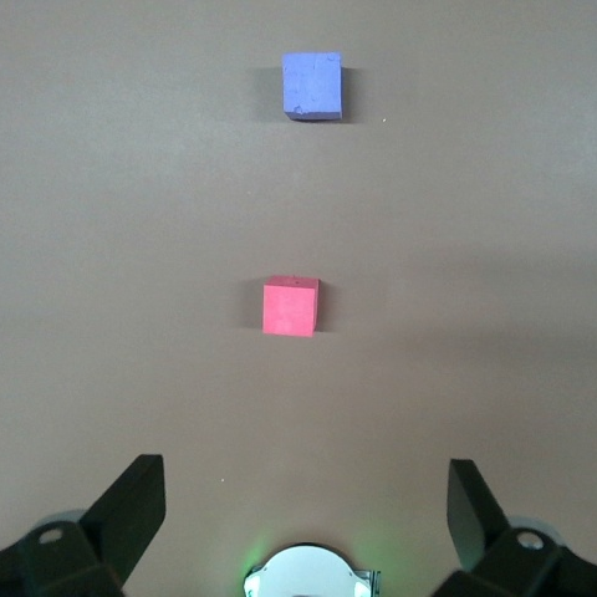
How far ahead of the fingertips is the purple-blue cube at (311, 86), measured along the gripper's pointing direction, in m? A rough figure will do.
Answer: Something like 0.37 m.
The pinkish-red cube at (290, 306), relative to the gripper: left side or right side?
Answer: My answer: left.
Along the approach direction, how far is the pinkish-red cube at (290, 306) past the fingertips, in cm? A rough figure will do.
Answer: Looks like 40 cm.
